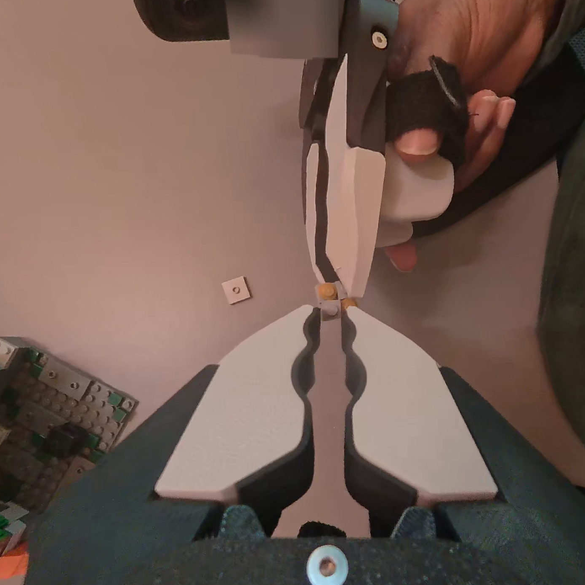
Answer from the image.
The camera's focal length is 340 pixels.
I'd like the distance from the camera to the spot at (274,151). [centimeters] The distance between the lens and the spot at (274,151) is 26.5 cm.
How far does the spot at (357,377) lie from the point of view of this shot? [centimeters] The range from the camera to the spot at (357,377) is 9.2 cm.
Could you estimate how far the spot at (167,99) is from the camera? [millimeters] The z-distance from the camera to the spot at (167,99) is 278 mm.
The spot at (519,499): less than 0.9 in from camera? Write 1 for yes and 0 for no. 0
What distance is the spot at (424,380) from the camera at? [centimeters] The camera is separated from the spot at (424,380) by 8.4 cm.
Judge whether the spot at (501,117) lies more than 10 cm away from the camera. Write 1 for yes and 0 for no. 1
